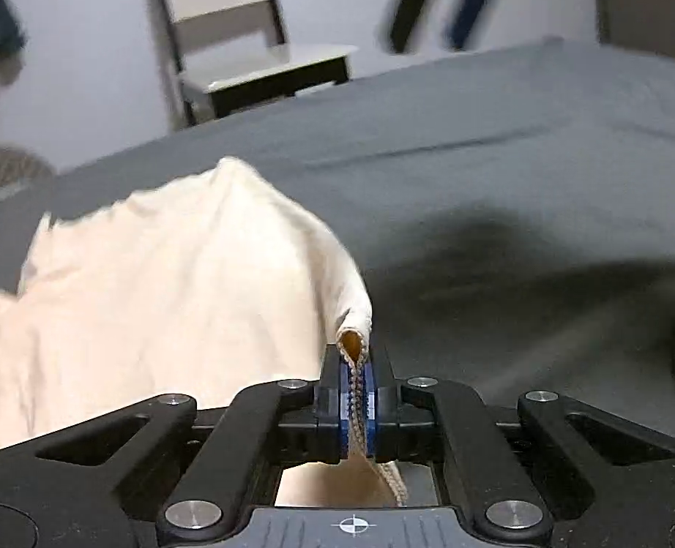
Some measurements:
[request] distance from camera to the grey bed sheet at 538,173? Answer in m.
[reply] 0.46 m
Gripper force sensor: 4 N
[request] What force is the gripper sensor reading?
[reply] 4 N
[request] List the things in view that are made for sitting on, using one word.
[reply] Chair
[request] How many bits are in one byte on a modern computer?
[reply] Eight bits
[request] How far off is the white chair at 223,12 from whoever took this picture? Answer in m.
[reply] 1.61 m
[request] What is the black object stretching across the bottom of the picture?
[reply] It is a robot gripper.
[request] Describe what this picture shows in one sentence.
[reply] A black gripper is pinching the edge of a cream cloth that lies on a dark grey fabric surface, with a chair in the background.
